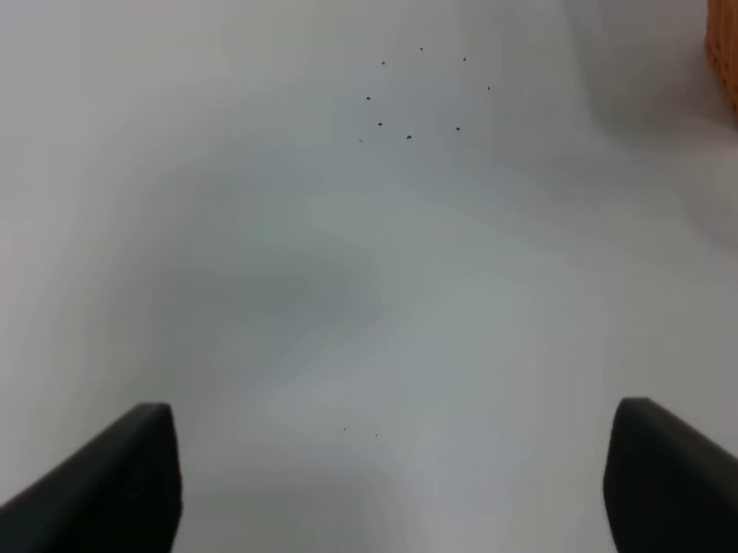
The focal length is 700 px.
Between point <567, 332> and point <516, 120>, the one more in the foreground is point <567, 332>.
Of point <522, 186> and point <118, 52>, the more remote from the camera is point <118, 52>.
Depth-wise, point <533, 86> exceeds point <147, 347> by 0.082 meters.
The direct distance between point <533, 86> and point <688, 17> works out to 0.130 meters.
Looking through the camera, point <688, 17> is about 0.505 meters away.
The Euclidean distance from point <516, 120> to point <567, 332> measures 0.160 meters.
